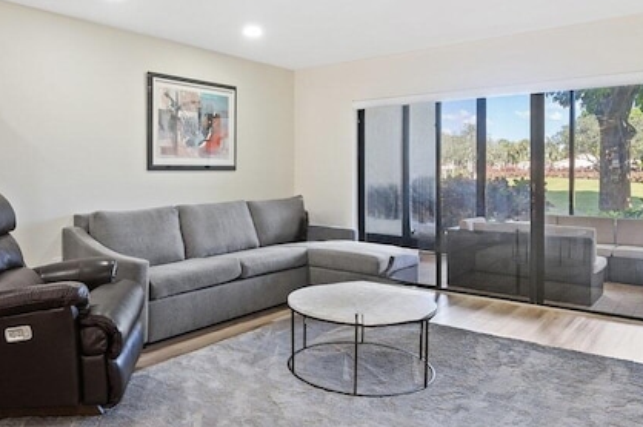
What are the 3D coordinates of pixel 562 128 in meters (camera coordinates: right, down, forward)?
(2.07, -0.75, 4.85)

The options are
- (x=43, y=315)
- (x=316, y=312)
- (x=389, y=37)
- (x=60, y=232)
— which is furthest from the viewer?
(x=389, y=37)

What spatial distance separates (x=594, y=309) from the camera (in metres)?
4.78

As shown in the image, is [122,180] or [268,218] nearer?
[122,180]

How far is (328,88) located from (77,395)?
4.47 meters

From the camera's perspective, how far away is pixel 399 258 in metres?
4.90

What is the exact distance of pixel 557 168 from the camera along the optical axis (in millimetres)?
4879

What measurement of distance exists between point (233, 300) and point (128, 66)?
7.19 ft

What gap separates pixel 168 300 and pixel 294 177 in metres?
3.04

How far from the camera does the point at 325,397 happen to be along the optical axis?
2868 mm

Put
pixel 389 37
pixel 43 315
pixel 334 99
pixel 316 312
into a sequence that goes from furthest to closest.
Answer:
pixel 334 99, pixel 389 37, pixel 316 312, pixel 43 315

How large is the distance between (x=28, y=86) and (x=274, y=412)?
291cm

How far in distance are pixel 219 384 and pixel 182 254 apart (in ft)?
5.62

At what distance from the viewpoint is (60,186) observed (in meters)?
3.95

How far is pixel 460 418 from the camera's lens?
2.69 metres

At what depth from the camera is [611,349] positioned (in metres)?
3.84

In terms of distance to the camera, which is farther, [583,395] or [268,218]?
[268,218]

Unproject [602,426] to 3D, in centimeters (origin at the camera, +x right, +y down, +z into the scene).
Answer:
(129, 99, 268)

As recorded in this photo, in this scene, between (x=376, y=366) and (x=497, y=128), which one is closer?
(x=376, y=366)

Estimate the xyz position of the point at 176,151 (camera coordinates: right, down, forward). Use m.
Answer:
(-1.37, -0.59, 4.88)

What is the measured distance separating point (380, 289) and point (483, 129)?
2.36 metres

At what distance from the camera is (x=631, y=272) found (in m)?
4.70

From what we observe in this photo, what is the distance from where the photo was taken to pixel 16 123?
11.9 ft
